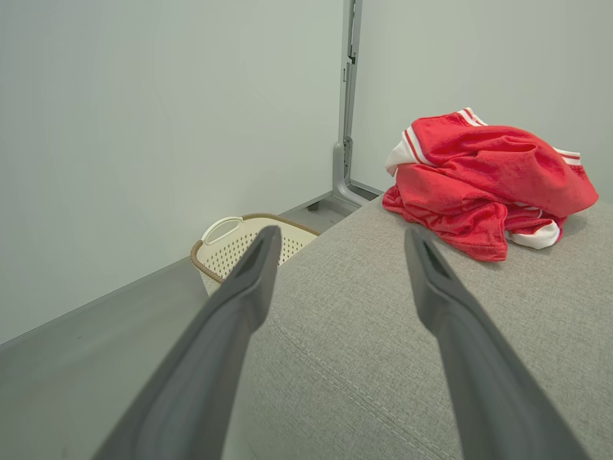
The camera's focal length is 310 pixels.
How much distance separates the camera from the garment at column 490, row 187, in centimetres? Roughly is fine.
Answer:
31 cm
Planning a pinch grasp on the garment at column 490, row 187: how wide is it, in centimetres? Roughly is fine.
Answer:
14 cm
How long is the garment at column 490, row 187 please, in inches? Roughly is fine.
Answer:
8 in
